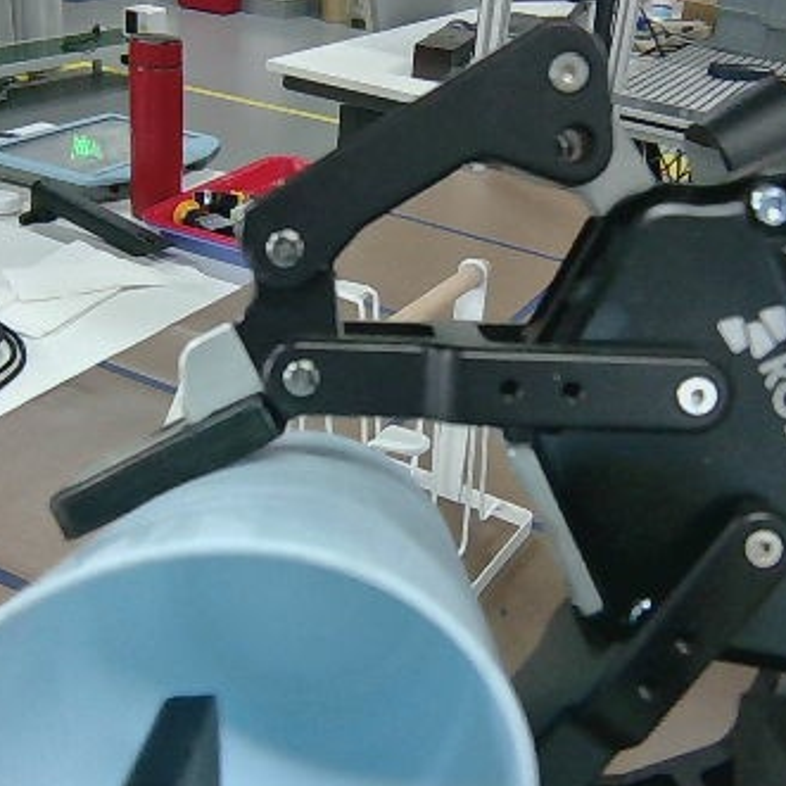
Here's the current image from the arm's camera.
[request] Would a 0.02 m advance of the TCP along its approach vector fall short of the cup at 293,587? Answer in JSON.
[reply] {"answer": true}
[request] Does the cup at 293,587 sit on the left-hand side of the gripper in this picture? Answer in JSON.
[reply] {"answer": true}
